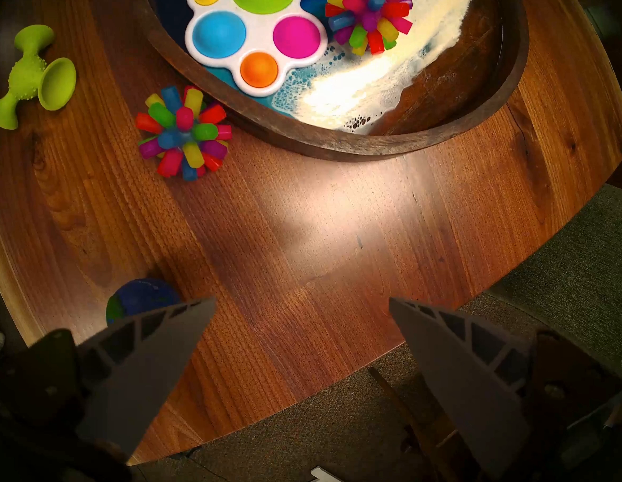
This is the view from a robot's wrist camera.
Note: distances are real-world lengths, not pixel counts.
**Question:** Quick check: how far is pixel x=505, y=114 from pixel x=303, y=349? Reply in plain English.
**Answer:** That's roughly 14.3 inches.

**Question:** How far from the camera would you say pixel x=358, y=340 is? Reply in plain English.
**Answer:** 11.2 inches.

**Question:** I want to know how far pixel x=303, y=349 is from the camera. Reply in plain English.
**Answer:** The camera is 10.8 inches from pixel x=303, y=349.

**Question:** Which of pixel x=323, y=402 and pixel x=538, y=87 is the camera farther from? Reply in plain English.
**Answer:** That would be pixel x=323, y=402.

